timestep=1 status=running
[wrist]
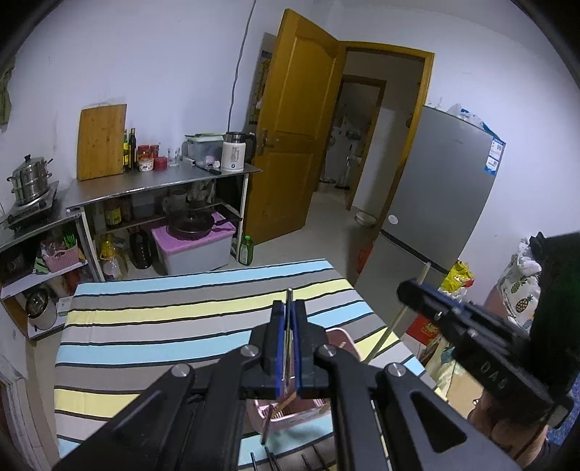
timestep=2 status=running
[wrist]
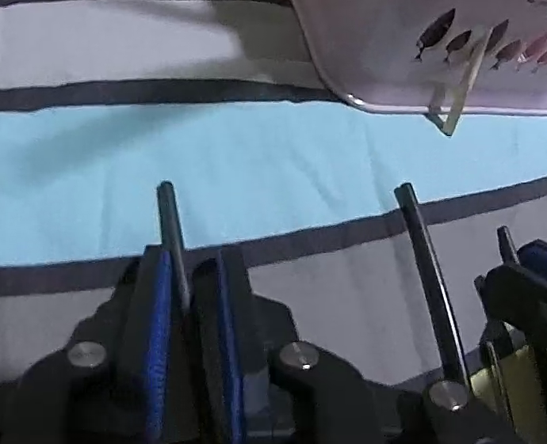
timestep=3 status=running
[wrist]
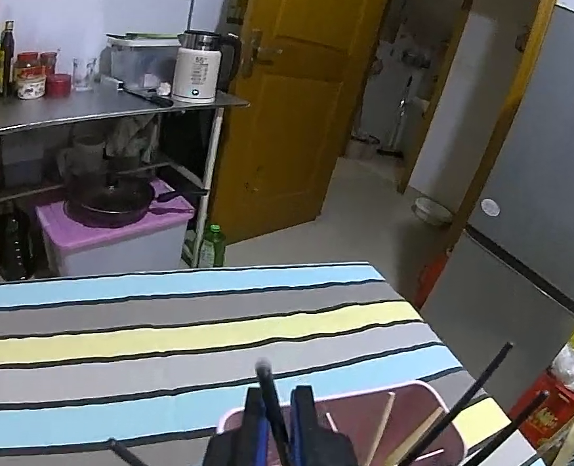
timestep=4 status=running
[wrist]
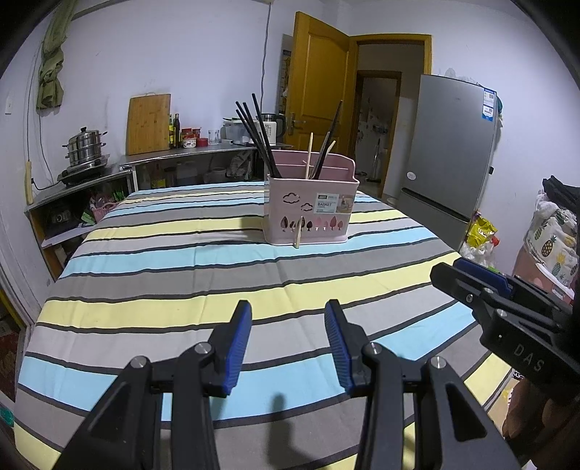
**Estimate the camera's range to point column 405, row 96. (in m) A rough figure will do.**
approx. 2.2m

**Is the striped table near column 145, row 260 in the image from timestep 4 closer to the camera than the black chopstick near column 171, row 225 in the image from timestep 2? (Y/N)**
N

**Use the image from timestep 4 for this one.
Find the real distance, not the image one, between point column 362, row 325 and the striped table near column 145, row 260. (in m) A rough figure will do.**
approx. 0.3m

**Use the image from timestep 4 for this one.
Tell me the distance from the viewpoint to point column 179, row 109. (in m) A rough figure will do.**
approx. 1.3m

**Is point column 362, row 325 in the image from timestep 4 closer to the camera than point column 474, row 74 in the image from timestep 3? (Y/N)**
Y

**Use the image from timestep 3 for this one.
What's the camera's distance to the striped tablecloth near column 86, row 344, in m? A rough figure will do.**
approx. 0.4m

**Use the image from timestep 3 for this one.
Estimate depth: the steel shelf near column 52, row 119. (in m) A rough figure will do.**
approx. 0.9m

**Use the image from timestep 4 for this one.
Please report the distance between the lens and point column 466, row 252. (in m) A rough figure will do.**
approx. 1.1m

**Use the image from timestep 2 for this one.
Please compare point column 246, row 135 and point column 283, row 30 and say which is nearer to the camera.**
point column 246, row 135

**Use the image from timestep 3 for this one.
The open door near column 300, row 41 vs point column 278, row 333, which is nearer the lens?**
point column 278, row 333

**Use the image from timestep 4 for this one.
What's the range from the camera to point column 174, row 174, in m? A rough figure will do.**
approx. 1.4m

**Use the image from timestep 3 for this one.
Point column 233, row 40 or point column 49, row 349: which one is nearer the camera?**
point column 49, row 349

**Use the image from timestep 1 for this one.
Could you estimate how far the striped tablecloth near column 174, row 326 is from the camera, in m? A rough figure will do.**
approx. 0.4m

